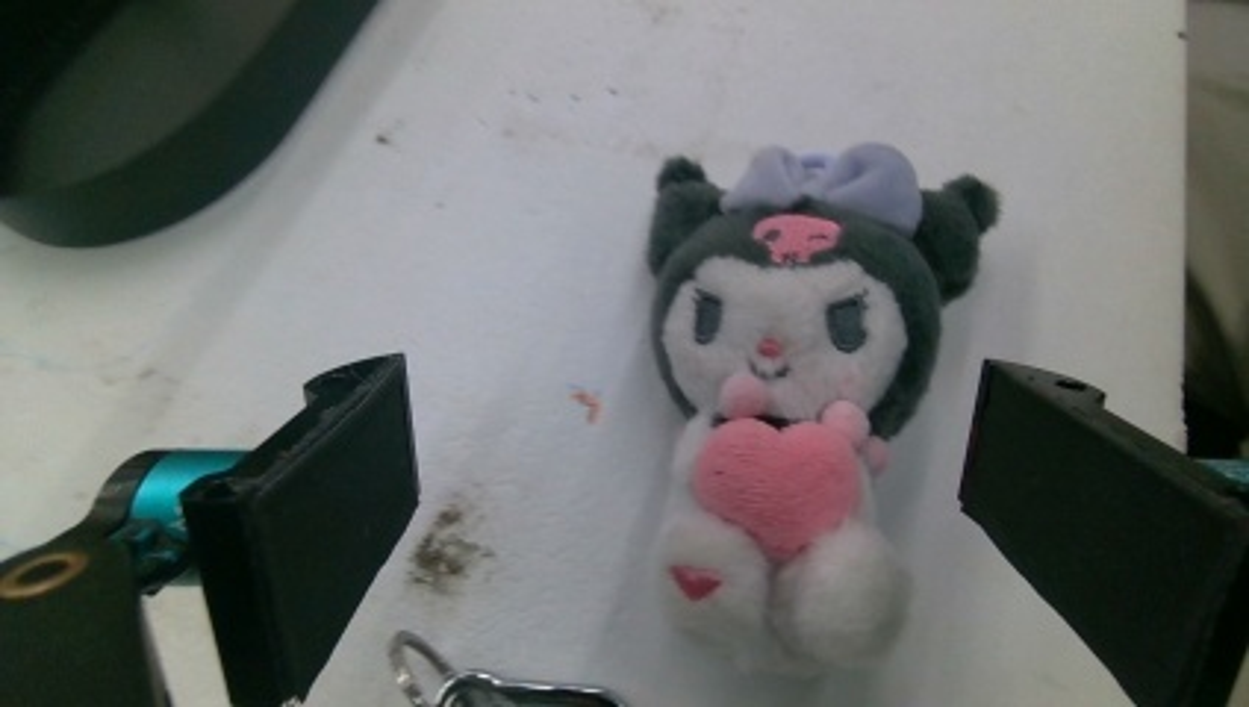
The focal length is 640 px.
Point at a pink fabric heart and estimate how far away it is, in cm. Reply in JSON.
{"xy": [773, 475], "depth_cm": 11.2}
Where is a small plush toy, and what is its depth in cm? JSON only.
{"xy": [814, 260], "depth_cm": 13.2}
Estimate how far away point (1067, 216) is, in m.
0.184
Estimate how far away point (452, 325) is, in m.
0.201
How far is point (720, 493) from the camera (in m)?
0.115
